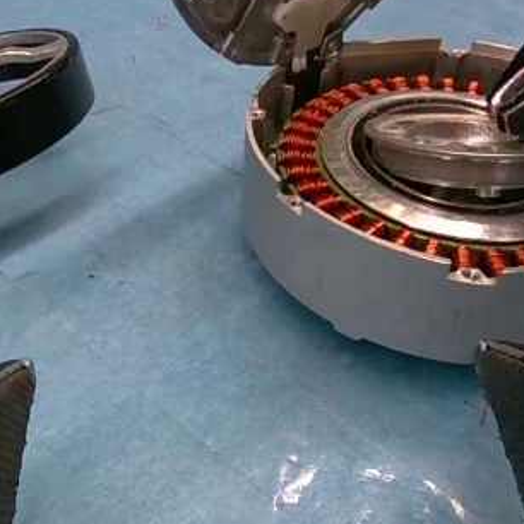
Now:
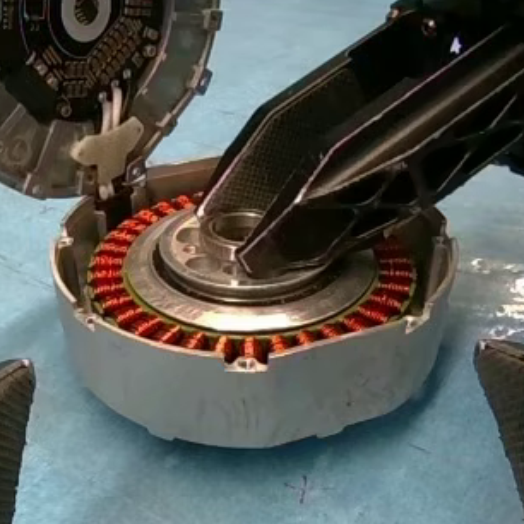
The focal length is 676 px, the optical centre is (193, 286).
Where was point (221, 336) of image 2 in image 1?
[431, 240]
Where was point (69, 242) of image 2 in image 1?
[261, 114]
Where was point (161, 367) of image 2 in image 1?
[371, 263]
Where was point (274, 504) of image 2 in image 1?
[455, 419]
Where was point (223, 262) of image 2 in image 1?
[433, 159]
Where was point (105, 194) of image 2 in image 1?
[297, 66]
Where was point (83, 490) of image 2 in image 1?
[255, 374]
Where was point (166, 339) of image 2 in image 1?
[375, 234]
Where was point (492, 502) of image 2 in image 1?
out of view
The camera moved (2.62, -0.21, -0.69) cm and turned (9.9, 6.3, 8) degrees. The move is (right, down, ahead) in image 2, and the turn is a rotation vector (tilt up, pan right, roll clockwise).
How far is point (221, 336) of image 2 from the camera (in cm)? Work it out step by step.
Same point in image 1: (431, 240)
Lens distortion: small
Without the rotation = (431, 240) rotated by (-9.9, -6.3, -8) degrees = (350, 330)
Shift in x = 350 − 221 = 129 px
Pixels from centre = 350 − 193 = 157 px
Depth = (focal length × move right − pixels from centre × move ahead) ÷ shift = (676 × 2.62 − 157 × (-0.69)) ÷ 129 = (1771.12 − (-108.33)) ÷ 129 = 1879.45 ÷ 129 = 14.6 cm
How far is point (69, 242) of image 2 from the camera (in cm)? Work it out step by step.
Same point in image 1: (261, 114)
Lens distortion: small
Without the rotation = (261, 114) rotated by (-9.9, -6.3, -8) degrees = (170, 232)
Shift in x = 170 − 69 = 101 px
Pixels from centre = 170 − 193 = -23 px
Depth = (focal length × move right − pixels from centre × move ahead) ÷ shift = (676 × 2.62 − (-23) × (-0.69)) ÷ 101 = (1771.12 − 15.87) ÷ 101 = 1755.25 ÷ 101 = 17.4 cm
